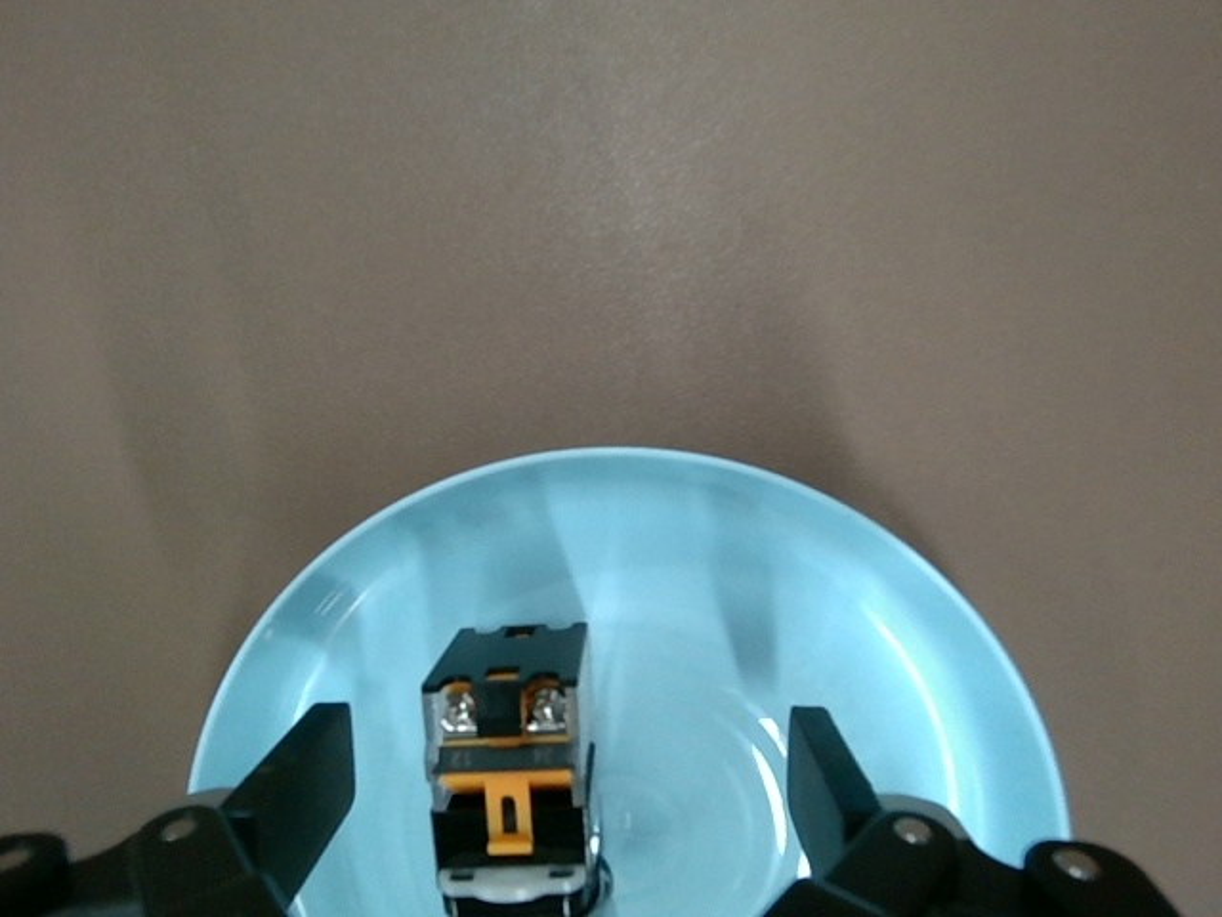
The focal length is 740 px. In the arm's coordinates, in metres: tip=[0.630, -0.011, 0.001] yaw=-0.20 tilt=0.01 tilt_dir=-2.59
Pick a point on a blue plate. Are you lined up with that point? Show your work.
Blue plate: at (736, 593)
Where the gripper would land: (570, 746)
Offset right in the picture ≈ 0.037 m
Offset up in the picture ≈ 0.034 m
Picture right, in the arm's axes = (cos(yaw), sin(yaw)) = (cos(-0.20), sin(-0.20)) = (0.980, -0.199)
Picture up, in the arm's axes = (-sin(yaw), cos(yaw)) = (0.199, 0.980)
Move = offset right * picture right + offset up * picture up = 0.037 * (0.980, -0.199) + 0.034 * (0.199, 0.980) = (0.043, 0.026) m
Goal = tip + move = (0.630, -0.011) + (0.043, 0.026) = (0.673, 0.015) m
Length of the move = sqrt(0.043^2 + 0.026^2) = 0.050 m
Lined up (within 0.02 m)? 0.050 >= 0.02, so no
